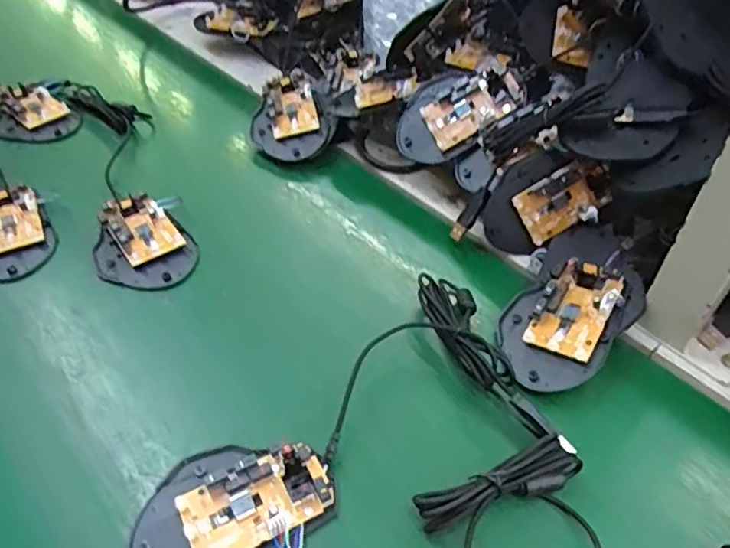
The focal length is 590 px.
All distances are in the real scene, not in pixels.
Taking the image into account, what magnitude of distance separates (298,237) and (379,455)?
19.2cm

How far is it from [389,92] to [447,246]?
14.7 centimetres

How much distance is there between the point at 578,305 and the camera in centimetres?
40.5

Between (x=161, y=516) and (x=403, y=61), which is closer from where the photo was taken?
(x=161, y=516)

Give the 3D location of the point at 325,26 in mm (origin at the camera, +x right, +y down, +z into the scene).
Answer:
(-44, -276, 659)

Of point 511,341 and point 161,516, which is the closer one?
point 161,516

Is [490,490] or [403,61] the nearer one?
[490,490]

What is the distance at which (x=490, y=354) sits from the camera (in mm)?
380

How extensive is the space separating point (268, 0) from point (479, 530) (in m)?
0.59

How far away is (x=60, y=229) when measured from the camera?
485 millimetres

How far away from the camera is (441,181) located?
0.54 m

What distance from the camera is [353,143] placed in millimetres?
567

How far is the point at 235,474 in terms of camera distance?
32.6 cm

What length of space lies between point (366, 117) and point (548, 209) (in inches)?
8.20

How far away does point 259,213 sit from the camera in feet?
1.67

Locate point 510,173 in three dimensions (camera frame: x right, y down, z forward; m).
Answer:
(0.111, -0.077, 0.452)

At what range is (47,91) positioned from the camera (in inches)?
24.26

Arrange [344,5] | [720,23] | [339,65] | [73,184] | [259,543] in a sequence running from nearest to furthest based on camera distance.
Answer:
[259,543] < [720,23] < [73,184] < [339,65] < [344,5]

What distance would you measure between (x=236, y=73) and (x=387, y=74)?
0.774ft

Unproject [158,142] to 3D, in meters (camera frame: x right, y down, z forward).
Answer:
(-0.212, -0.135, 0.607)

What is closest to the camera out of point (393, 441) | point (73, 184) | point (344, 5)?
point (393, 441)

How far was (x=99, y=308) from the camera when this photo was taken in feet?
1.40

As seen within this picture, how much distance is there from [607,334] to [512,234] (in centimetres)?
11.2
